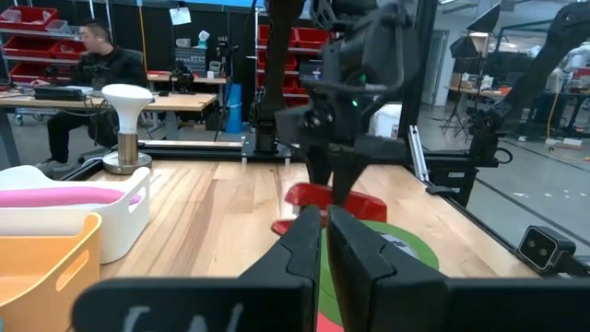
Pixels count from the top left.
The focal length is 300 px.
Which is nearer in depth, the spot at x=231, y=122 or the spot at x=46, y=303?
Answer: spot at x=46, y=303
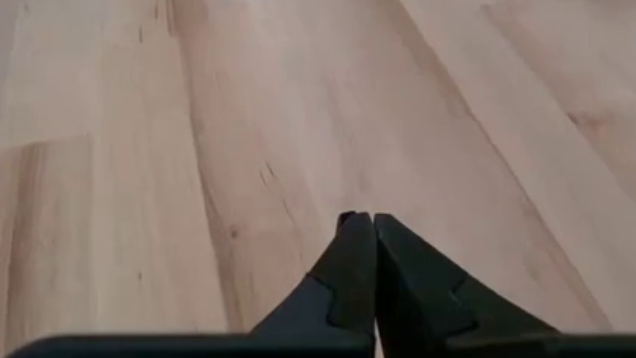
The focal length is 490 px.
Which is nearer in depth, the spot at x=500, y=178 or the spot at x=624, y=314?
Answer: spot at x=624, y=314
